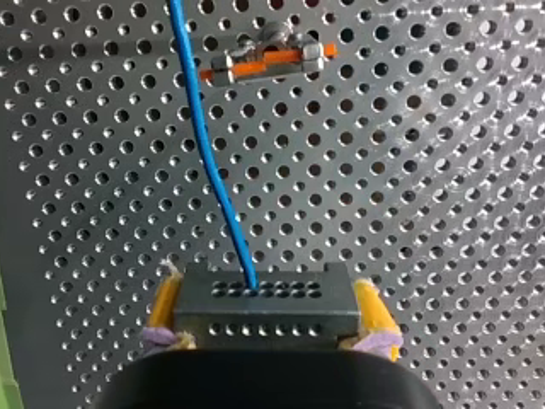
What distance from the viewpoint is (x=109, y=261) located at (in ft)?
1.177

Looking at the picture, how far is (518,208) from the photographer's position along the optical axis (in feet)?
1.108

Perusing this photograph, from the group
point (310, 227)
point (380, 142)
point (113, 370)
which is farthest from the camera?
point (113, 370)

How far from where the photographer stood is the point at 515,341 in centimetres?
36.9

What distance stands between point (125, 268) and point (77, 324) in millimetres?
63

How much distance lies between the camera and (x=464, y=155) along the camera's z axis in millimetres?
325

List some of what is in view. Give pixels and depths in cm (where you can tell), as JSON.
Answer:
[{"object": "cable", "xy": [208, 161]}, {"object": "connector", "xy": [264, 295]}, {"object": "clip", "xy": [268, 58], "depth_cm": 15.2}]

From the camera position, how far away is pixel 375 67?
1.027 ft

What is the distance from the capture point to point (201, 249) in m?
0.353

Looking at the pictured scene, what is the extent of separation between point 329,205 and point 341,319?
218 millimetres

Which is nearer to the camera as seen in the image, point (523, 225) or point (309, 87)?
point (309, 87)

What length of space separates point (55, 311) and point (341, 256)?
0.213m

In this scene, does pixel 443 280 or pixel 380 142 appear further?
pixel 443 280

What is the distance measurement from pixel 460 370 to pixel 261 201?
0.195 meters

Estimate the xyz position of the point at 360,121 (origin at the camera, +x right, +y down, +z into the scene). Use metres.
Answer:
(0.055, -0.052, 0.325)

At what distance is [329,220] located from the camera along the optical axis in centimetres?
34.3

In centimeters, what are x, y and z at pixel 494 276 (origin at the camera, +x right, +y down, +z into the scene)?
(15.3, 5.0, 35.6)

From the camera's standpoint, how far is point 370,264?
353mm
